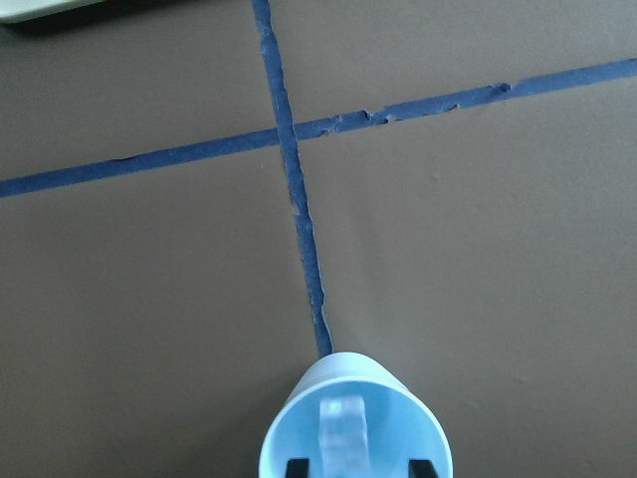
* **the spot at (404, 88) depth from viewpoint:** 26.4 centimeters
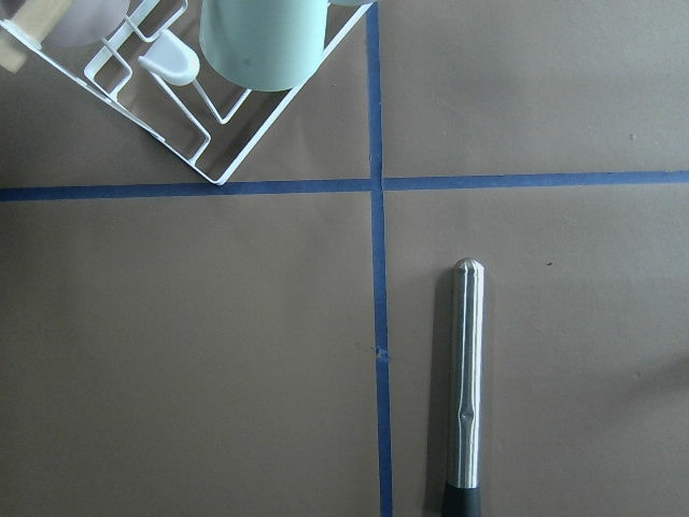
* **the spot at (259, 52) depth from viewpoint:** 27.3 centimeters
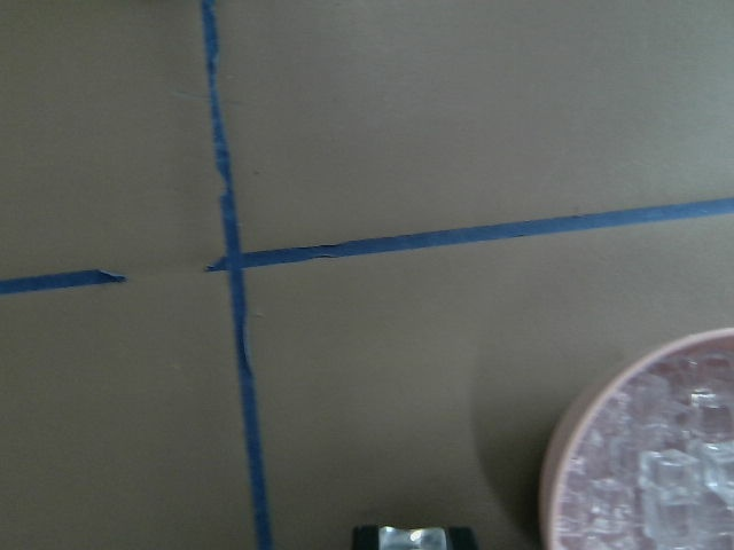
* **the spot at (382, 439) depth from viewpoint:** 34.7 centimeters
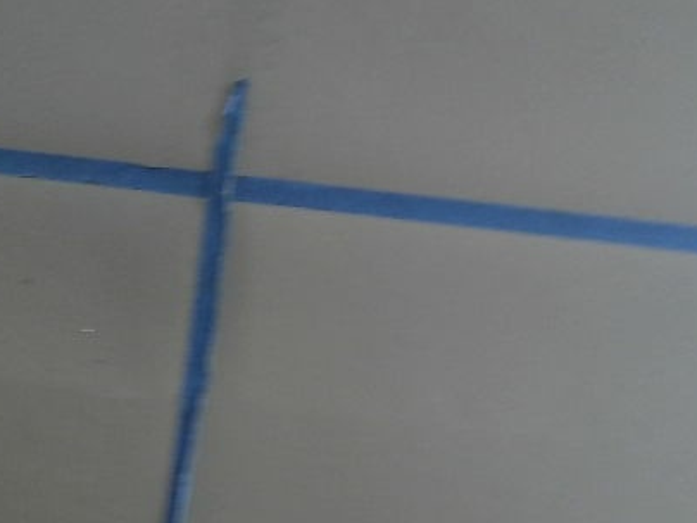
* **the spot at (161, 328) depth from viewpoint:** 30.3 centimeters
